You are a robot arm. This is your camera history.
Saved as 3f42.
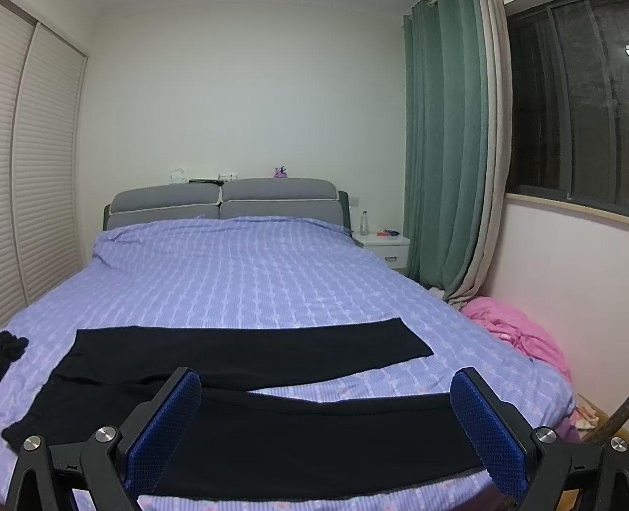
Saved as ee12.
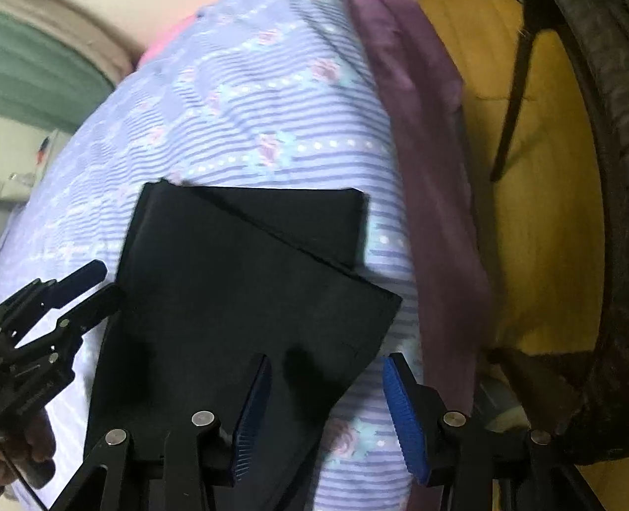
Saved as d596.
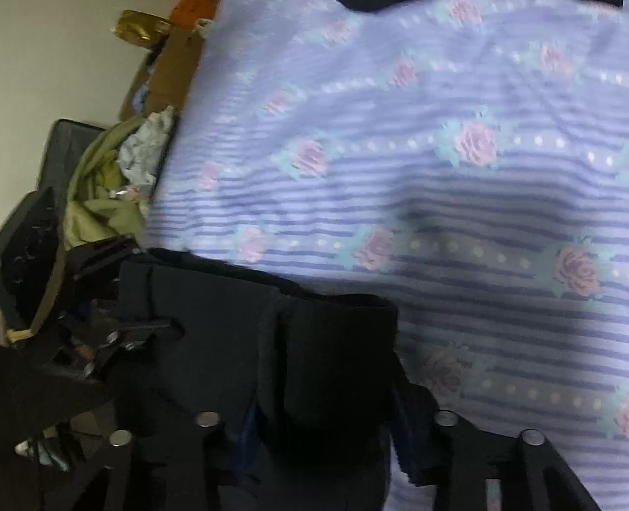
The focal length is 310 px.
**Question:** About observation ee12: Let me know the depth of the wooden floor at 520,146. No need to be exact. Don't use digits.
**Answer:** Fifty-six centimetres.

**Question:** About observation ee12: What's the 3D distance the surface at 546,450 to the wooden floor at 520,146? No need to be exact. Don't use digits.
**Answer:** Seventy-three centimetres.

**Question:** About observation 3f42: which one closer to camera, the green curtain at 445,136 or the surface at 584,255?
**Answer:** The surface at 584,255.

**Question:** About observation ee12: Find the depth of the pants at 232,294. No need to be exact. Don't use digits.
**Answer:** Sixteen centimetres.

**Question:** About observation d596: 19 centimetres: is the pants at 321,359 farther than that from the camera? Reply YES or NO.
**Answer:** NO.

